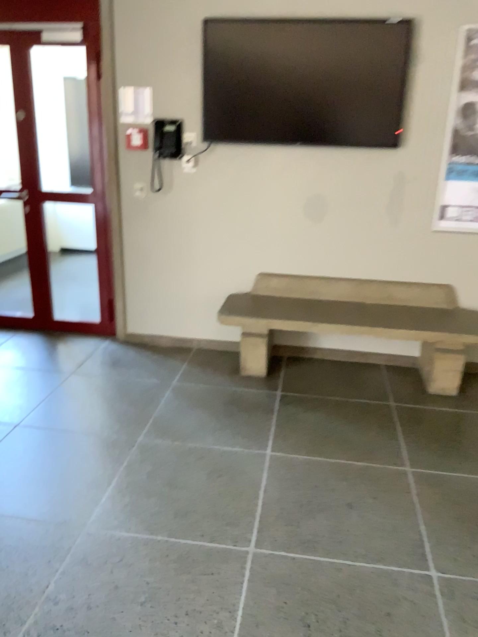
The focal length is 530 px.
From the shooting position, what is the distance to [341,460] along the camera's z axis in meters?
2.66

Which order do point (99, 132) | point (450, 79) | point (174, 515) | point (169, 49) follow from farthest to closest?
point (99, 132) > point (169, 49) > point (450, 79) > point (174, 515)

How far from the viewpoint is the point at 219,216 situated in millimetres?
3744

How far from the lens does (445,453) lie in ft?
8.98

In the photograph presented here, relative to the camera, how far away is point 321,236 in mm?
3670

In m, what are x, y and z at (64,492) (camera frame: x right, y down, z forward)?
(-0.77, 0.81, 2.37)

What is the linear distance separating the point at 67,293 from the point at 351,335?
2744mm

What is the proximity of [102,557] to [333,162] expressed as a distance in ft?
8.77

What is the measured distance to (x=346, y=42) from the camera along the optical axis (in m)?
3.19

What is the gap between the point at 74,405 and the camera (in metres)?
3.12

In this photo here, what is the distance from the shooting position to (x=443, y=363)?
326 centimetres

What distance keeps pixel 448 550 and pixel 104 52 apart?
3.46 meters

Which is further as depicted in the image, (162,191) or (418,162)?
(162,191)

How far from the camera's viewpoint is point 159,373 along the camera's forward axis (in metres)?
3.58

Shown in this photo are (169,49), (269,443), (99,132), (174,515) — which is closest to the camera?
(174,515)

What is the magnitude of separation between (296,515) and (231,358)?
66.3 inches

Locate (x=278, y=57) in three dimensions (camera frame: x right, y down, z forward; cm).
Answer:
(25, -157, 329)

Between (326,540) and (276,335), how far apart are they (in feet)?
5.22

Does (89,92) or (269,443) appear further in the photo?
(89,92)

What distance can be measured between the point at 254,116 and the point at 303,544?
2.56 metres

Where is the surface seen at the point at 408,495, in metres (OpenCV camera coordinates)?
(0.77, 0.83, 2.42)

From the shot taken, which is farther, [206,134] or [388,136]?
[206,134]

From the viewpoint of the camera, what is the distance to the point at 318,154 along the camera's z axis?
137 inches
